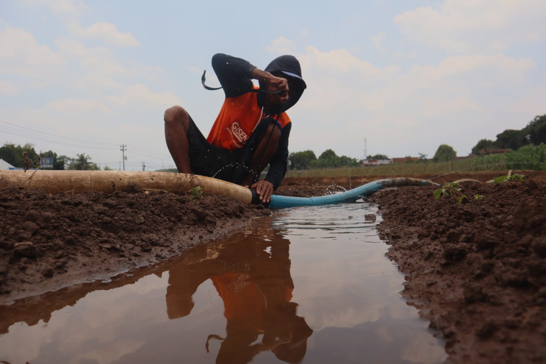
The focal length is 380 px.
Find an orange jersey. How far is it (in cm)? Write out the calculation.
Pixel: (239, 121)
Endpoints: (207, 140), (285, 113)
Apparent span = √((285 − 207)² + (140 − 113)²) = 83 px
True span ≈ 48.0 cm
Depth = focal length × true span / apparent span = 380 × 48.0 / 83 = 219.8 cm
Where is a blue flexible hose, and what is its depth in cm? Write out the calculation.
Pixel: (346, 195)
Endpoints: (269, 206), (436, 183)
Apparent span = √((436 − 269)² + (206 − 183)²) = 169 px
True span ≈ 121.3 cm
Depth = focal length × true span / apparent span = 380 × 121.3 / 169 = 272.7 cm
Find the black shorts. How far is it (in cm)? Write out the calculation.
Pixel: (223, 157)
Endpoints: (190, 160), (269, 136)
Apparent span = √((269 − 190)² + (160 − 136)²) = 83 px
True span ≈ 48.9 cm
Depth = focal length × true span / apparent span = 380 × 48.9 / 83 = 223.9 cm
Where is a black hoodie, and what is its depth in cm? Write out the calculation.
Pixel: (243, 83)
Endpoints: (241, 58), (285, 173)
Apparent span = √((285 − 241)² + (173 − 58)²) = 123 px
True span ≈ 69.2 cm
Depth = focal length × true span / apparent span = 380 × 69.2 / 123 = 213.8 cm
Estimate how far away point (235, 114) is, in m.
2.226
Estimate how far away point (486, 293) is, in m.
0.769
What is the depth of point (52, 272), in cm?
99.0
